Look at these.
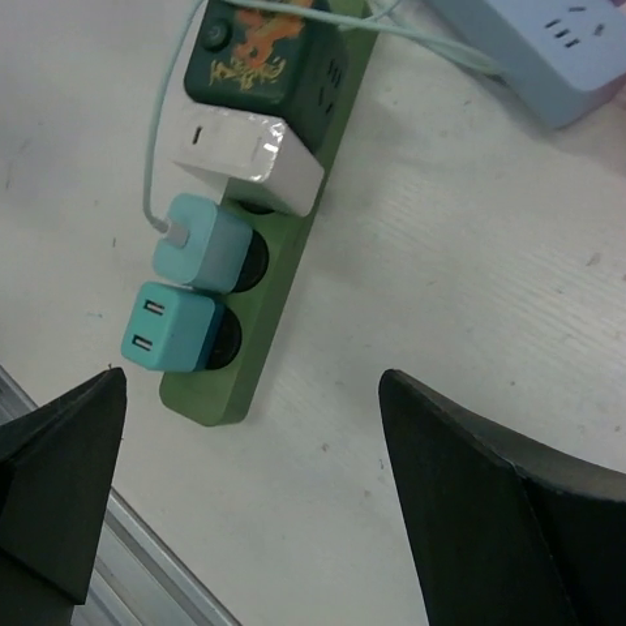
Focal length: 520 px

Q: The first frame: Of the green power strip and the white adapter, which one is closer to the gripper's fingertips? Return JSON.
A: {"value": "white adapter"}
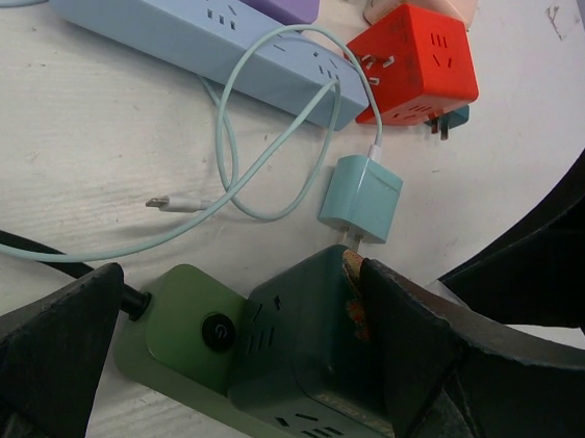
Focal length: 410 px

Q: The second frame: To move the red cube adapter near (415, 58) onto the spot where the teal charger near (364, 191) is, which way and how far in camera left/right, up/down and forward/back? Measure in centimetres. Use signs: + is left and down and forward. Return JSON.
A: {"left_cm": 3.2, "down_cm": 8.0, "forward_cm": -0.2}
